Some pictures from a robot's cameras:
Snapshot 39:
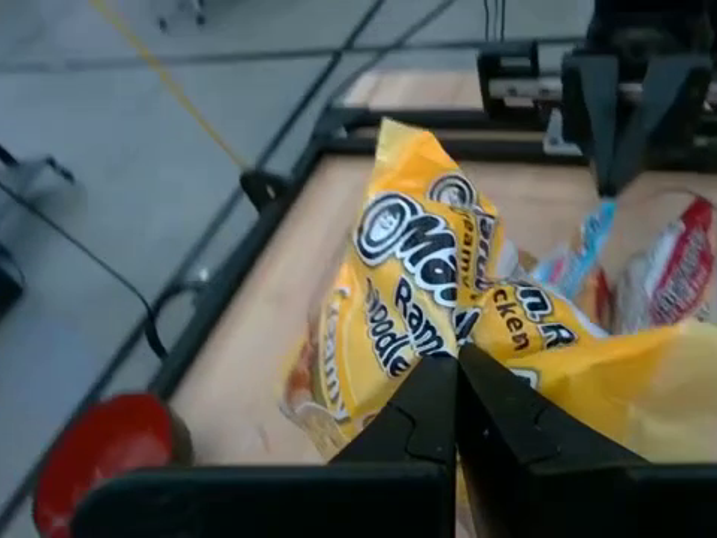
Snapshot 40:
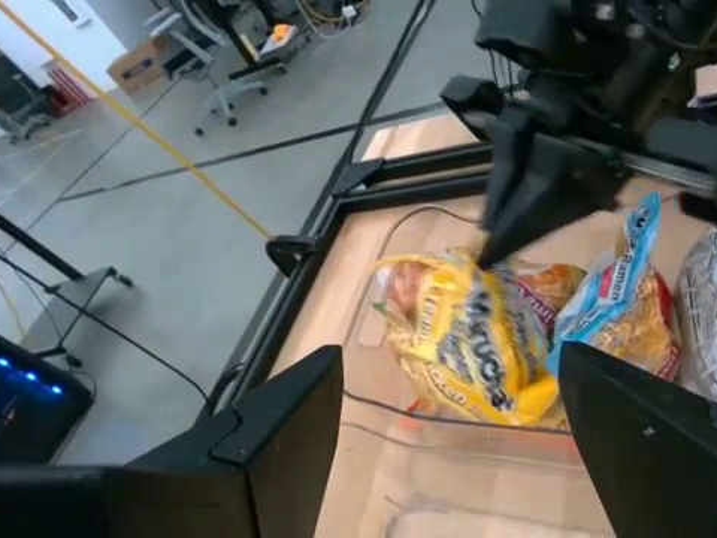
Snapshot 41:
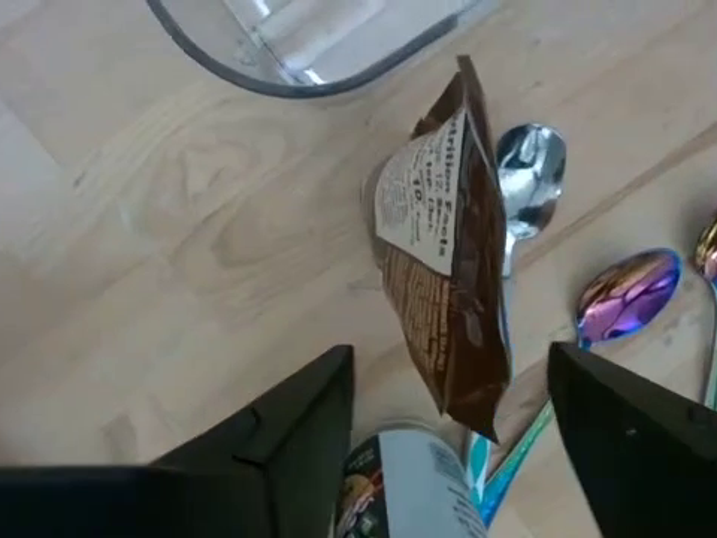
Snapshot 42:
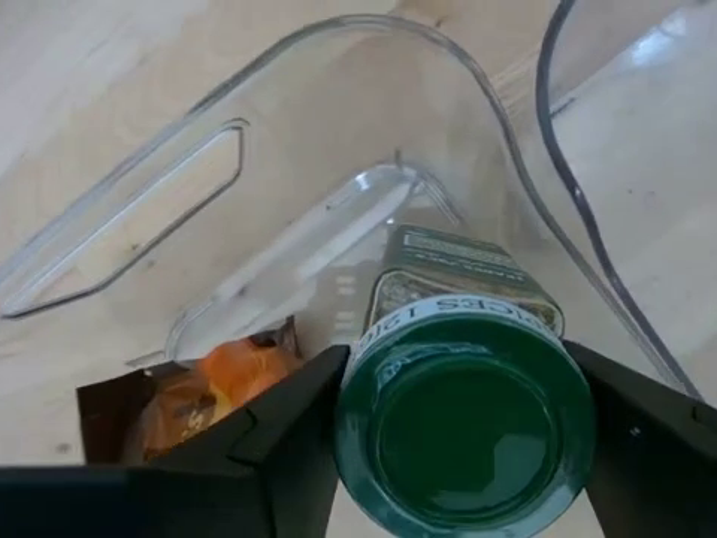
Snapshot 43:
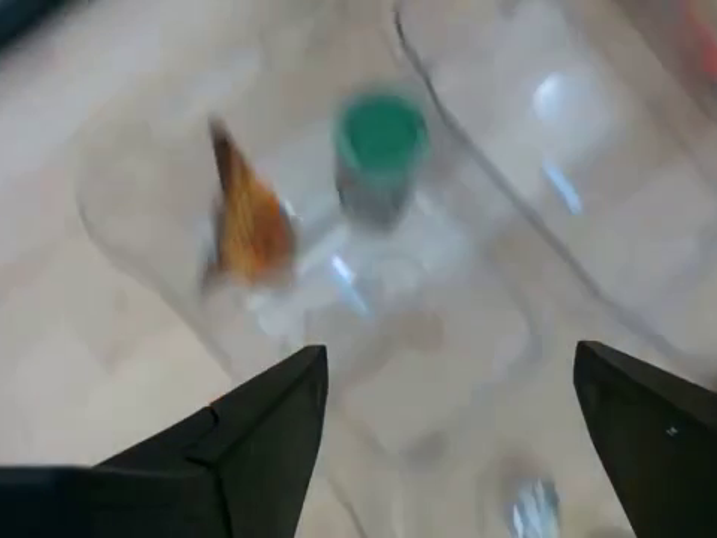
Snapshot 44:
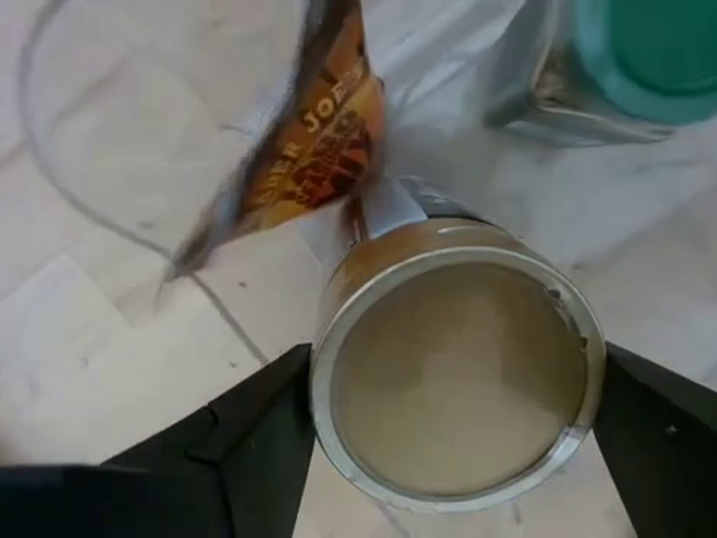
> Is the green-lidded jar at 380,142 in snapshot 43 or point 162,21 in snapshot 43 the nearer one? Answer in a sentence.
I'd say the green-lidded jar at 380,142 in snapshot 43.
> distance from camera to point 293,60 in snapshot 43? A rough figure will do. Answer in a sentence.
It's 1 foot away.
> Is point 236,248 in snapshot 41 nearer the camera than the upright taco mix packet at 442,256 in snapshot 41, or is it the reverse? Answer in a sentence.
The upright taco mix packet at 442,256 in snapshot 41 sits closer.
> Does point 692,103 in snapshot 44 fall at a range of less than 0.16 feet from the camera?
No.
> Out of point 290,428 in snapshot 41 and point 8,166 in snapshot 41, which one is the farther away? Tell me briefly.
point 8,166 in snapshot 41
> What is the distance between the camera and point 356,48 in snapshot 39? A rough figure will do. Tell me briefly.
9 feet.
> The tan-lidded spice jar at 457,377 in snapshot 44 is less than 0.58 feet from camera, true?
Yes.
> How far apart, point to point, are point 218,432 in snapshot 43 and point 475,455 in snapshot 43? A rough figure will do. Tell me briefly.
Approximately 1 foot.
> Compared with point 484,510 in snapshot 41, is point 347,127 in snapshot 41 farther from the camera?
No.
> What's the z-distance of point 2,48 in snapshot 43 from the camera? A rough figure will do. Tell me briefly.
About 1 foot.
